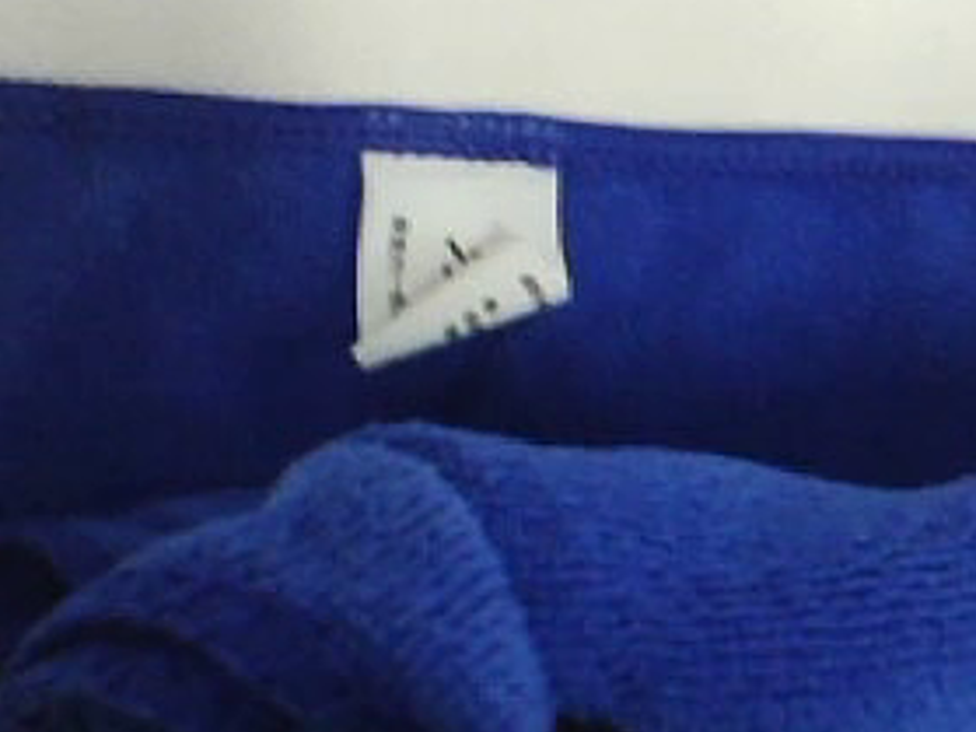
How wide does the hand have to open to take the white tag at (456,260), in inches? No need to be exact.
1 inch
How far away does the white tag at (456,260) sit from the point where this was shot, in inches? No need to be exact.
8 inches
